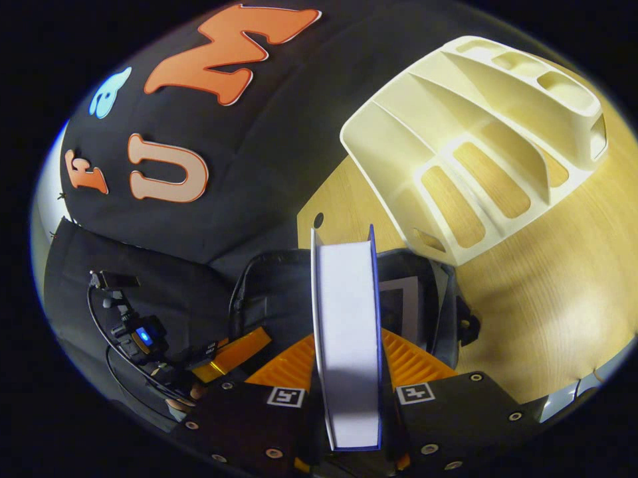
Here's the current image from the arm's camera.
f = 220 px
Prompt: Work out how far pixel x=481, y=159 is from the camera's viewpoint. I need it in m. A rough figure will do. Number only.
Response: 0.25

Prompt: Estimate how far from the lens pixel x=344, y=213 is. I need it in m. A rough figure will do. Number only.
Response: 0.56

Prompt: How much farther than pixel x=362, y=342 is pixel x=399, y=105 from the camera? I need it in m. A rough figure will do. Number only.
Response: 0.14

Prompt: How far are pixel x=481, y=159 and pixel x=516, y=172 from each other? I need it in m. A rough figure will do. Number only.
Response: 0.07

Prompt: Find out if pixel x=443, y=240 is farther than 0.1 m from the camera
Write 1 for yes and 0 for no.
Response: 1

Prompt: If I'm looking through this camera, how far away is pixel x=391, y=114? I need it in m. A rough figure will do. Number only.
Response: 0.26

